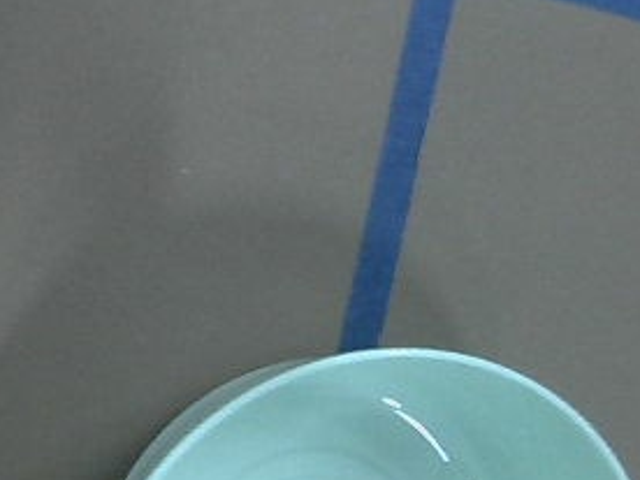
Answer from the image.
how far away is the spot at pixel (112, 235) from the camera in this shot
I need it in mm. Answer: 229 mm
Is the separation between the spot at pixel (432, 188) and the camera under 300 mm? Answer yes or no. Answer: yes
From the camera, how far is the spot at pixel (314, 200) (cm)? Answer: 24.4 cm
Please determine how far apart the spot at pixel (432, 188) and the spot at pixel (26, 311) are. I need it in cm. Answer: 9.6 cm
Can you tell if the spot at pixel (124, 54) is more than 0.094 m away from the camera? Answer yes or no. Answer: yes
